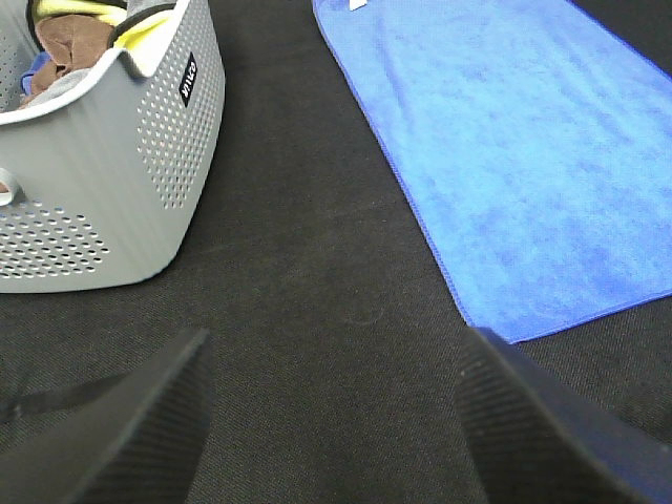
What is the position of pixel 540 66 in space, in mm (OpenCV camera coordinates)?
(239, -188, 606)

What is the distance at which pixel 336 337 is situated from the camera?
40.4cm

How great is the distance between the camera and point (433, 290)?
16.75 inches

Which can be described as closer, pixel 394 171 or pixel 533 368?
pixel 533 368

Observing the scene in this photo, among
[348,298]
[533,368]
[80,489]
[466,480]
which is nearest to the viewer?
[80,489]

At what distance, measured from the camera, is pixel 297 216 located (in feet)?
1.602

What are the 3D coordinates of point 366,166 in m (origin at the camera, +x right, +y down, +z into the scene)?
(0.033, -0.064, 0.525)

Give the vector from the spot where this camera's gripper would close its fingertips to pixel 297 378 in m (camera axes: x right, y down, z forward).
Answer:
(-0.027, 0.079, 0.263)

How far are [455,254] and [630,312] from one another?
137mm

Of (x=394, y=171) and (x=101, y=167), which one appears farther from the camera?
(x=394, y=171)

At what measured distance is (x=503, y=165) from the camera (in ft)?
1.681

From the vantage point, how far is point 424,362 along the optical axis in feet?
1.263

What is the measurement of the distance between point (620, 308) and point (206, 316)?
0.325 metres

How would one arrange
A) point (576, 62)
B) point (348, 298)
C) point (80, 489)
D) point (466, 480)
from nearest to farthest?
point (80, 489), point (466, 480), point (348, 298), point (576, 62)

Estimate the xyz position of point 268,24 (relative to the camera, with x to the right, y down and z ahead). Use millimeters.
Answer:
(-92, -284, 725)

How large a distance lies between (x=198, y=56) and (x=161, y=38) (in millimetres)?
74

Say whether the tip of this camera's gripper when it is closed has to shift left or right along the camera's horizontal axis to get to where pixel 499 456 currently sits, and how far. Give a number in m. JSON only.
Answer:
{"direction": "right", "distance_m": 0.031}

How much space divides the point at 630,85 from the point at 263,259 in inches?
17.40

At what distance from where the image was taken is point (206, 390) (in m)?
0.115

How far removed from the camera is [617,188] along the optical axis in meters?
0.482

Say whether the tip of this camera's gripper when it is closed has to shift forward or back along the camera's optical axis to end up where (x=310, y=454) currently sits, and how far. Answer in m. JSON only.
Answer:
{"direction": "forward", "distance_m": 0.228}

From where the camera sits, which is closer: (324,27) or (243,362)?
(243,362)

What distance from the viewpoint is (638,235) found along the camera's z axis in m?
0.446

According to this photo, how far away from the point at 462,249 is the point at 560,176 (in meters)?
0.132

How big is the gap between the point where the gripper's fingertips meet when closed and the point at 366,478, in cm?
25.2

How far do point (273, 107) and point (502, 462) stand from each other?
546 mm

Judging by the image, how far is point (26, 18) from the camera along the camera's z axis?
0.551 m
